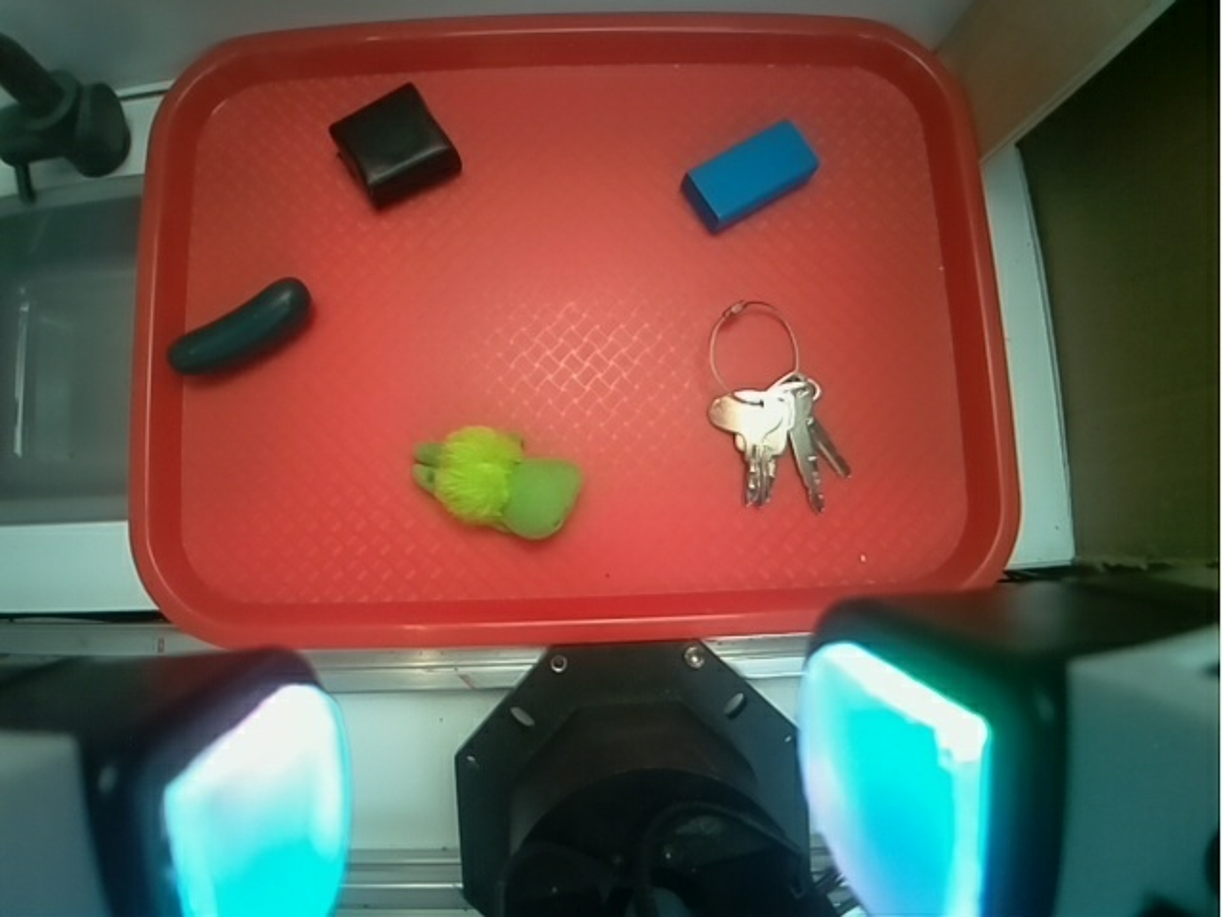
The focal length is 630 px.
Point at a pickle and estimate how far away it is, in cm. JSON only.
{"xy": [241, 327], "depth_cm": 27.6}
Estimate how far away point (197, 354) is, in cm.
27.7
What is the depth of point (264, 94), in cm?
30.7
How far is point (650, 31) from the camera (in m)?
0.301
